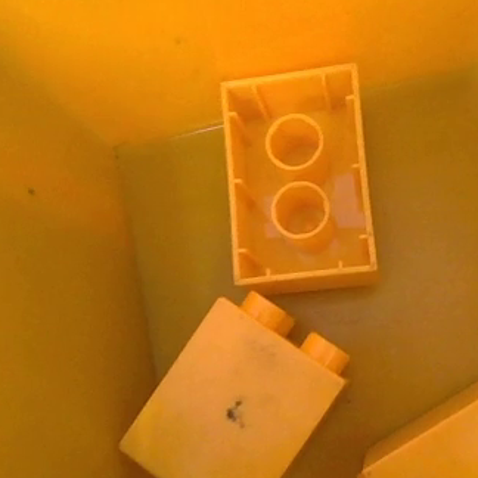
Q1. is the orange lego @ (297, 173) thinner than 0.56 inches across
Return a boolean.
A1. false

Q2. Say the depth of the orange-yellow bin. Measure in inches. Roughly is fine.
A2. 4 inches

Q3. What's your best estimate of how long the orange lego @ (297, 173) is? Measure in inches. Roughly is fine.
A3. 2 inches

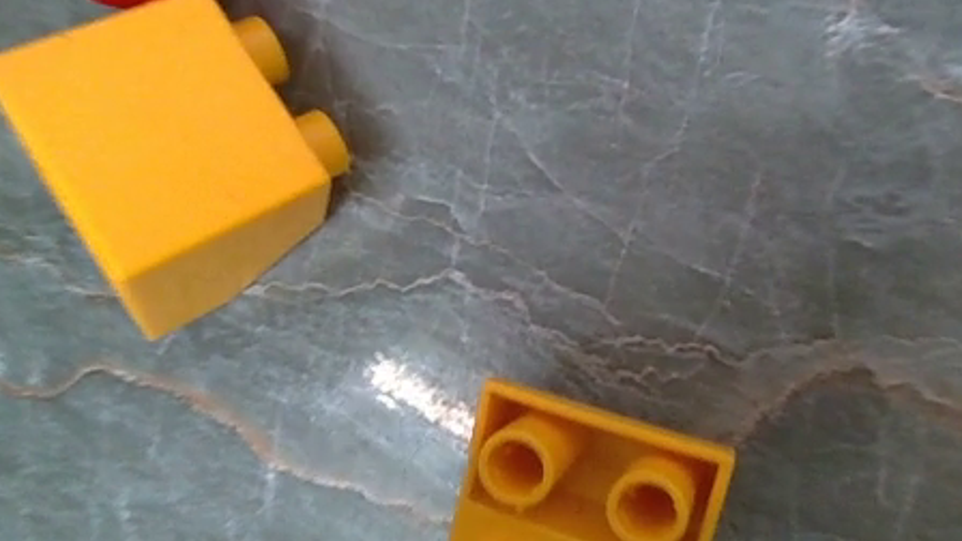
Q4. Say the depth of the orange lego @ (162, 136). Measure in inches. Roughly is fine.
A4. 4 inches

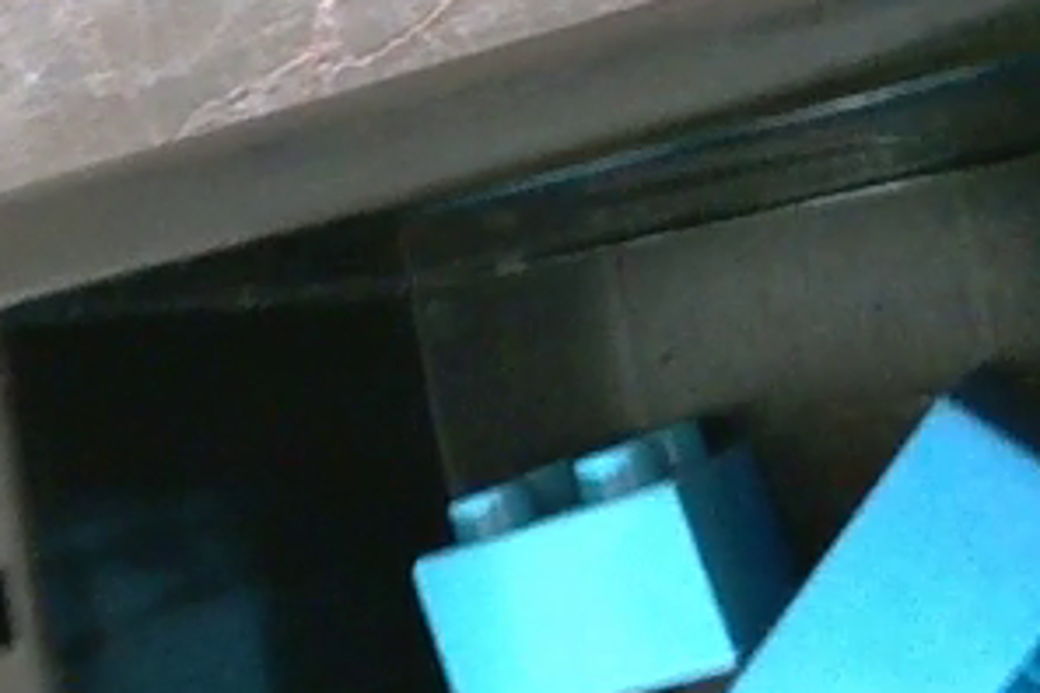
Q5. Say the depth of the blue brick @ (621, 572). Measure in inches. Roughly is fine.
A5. 5 inches

